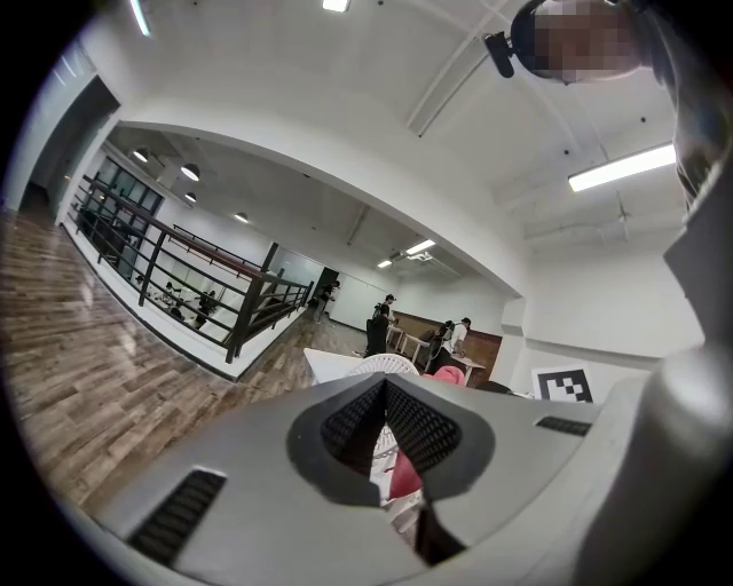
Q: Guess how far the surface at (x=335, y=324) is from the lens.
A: It's roughly 535 cm from the lens.
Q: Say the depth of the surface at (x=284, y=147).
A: About 134 cm from the camera.
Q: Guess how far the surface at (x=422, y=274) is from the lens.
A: Close to 593 cm.
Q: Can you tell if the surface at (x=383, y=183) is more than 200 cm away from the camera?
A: No
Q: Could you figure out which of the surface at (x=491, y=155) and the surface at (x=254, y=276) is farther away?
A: The surface at (x=491, y=155) is the farther one.
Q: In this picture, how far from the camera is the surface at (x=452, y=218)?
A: Its depth is about 195 cm.
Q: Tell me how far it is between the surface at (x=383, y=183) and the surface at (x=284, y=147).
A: They're about 111 cm apart.
